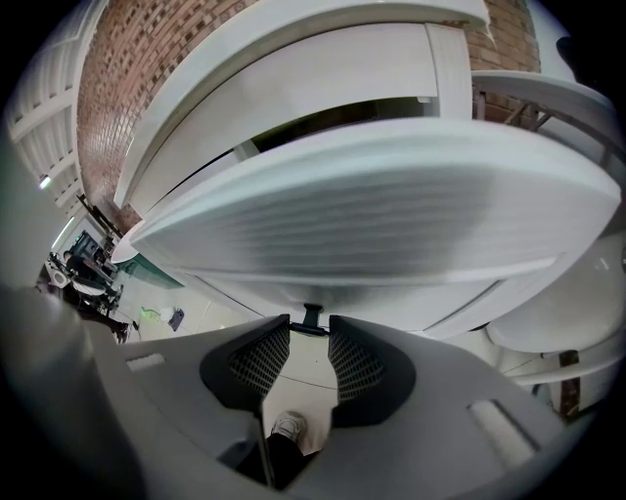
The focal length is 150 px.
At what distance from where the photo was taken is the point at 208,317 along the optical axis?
33.45 inches

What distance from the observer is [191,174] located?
0.729 ft

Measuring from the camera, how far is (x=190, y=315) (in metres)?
0.907

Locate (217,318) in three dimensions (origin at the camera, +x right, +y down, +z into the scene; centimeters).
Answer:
(-60.6, 48.9, 82.6)

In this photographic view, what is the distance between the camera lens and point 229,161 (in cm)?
19.8

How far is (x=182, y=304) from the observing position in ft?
3.312

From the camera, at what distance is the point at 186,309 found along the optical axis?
0.962 m

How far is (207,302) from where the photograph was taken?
93.7cm

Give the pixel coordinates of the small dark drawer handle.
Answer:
(310, 316)

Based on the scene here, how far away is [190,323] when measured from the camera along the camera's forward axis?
2.831ft
